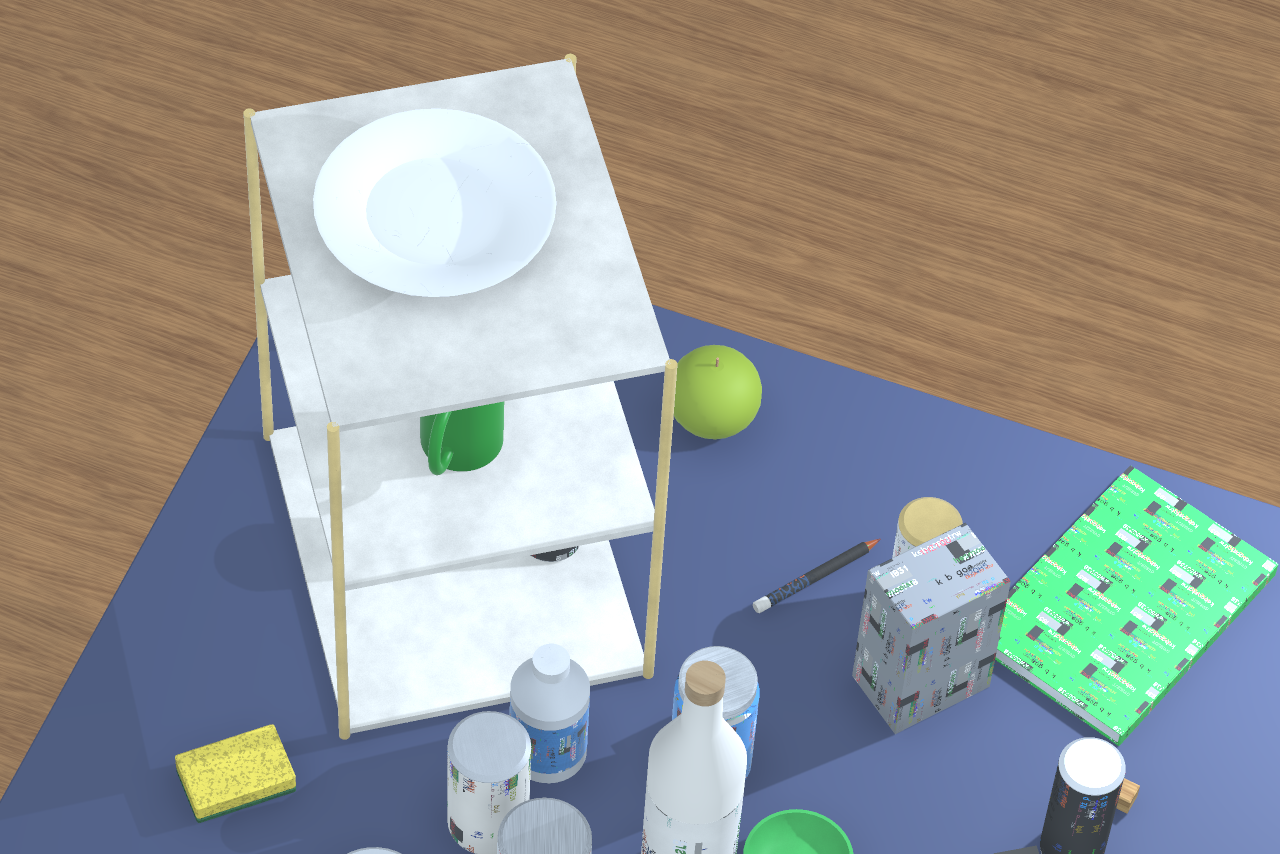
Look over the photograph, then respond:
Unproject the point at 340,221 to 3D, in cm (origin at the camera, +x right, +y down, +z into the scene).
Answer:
(-22.8, -15.7, 310.1)

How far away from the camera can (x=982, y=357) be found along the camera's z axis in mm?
4533

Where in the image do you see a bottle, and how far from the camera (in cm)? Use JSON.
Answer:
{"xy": [695, 774], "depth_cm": 309.8}

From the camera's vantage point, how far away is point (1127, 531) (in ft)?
11.417

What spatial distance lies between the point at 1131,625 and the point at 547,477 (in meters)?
0.535

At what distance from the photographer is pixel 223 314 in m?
4.528

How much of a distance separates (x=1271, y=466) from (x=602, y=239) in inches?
60.52

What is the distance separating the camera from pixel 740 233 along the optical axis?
4624mm

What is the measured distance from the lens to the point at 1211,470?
445.4 centimetres

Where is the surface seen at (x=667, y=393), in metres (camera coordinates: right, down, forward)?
(0.021, -0.025, 3.071)

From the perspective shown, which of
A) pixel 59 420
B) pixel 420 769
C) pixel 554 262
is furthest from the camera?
pixel 59 420

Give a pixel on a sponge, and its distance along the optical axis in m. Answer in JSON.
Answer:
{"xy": [235, 773], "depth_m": 3.296}

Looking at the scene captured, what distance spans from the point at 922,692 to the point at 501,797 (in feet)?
1.218

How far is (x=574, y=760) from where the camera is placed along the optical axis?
3.317 metres

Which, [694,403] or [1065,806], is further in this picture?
[694,403]

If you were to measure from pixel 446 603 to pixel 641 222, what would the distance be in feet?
4.189

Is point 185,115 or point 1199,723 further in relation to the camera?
point 185,115

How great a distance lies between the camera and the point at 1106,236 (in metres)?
4.643

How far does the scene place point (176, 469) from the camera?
173.27 inches
